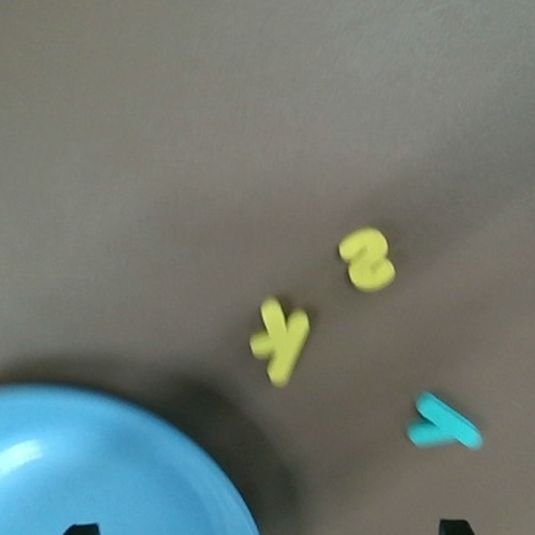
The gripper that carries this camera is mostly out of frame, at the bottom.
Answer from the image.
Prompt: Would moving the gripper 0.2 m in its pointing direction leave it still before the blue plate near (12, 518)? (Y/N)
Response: N

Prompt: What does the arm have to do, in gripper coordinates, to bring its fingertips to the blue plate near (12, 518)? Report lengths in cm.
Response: 13.9 cm left; 4.9 cm down; 11.6 cm forward

